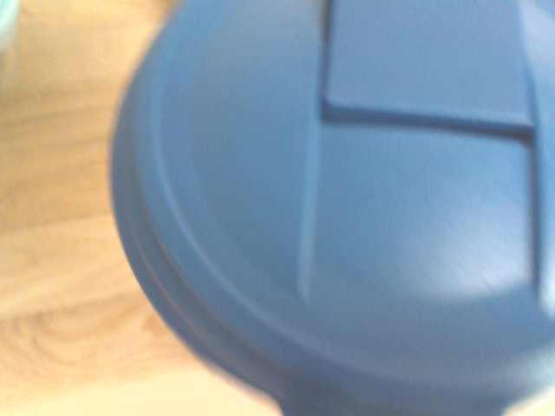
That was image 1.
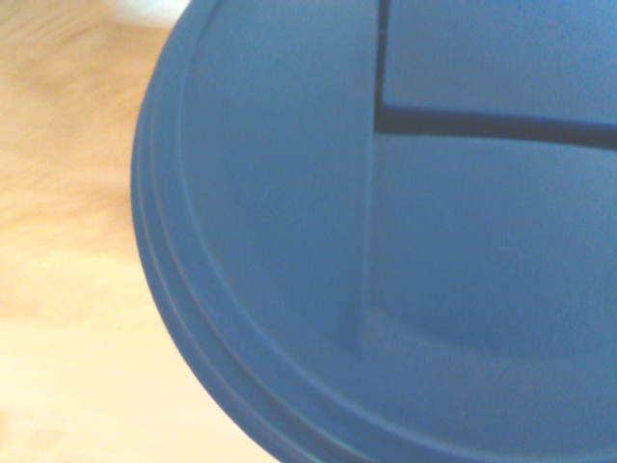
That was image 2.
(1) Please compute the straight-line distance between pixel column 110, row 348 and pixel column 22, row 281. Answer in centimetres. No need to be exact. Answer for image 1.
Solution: 7
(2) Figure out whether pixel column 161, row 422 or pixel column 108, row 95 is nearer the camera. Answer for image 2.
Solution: pixel column 161, row 422
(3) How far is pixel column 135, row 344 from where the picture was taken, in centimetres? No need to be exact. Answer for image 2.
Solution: 35
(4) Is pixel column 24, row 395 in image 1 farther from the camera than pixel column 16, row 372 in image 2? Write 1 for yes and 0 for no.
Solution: 0
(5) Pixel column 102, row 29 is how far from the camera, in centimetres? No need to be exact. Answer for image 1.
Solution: 38
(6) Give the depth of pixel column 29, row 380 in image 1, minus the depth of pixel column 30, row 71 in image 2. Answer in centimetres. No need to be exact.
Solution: -11
